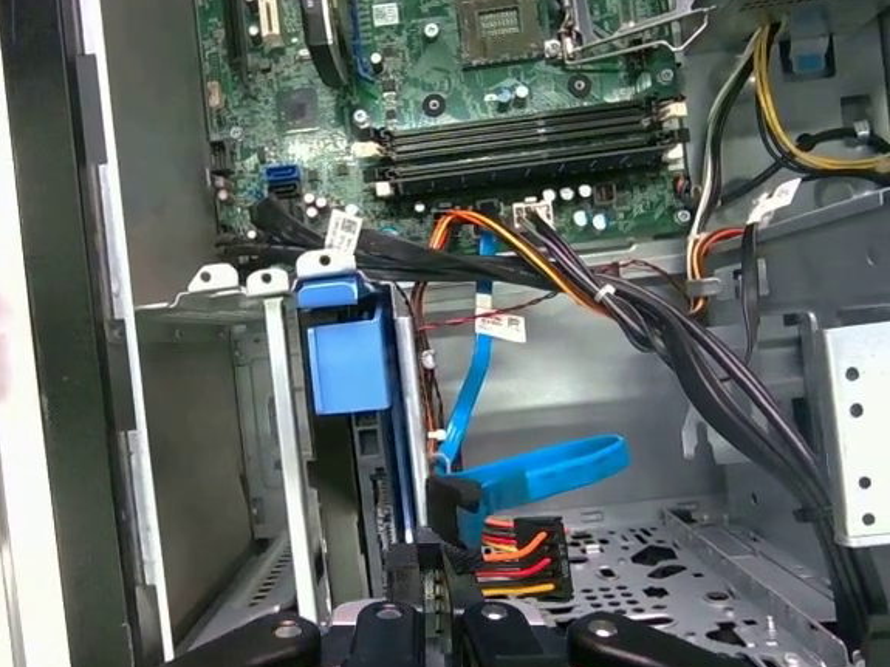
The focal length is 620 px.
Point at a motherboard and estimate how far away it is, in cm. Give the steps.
Pixel: (389, 90)
Edge pixels: (205, 100), (681, 100)
Span in pixels = 681 - 205 = 476 px
Physical span: about 24.4 cm
Depth = focal length * physical span / span in pixels = 620 * 24.4 / 476 = 31.8 cm
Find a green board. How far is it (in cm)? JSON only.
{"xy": [273, 116], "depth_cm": 32.5}
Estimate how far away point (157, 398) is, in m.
0.228
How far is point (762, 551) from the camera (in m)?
0.269
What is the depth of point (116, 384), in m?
0.174
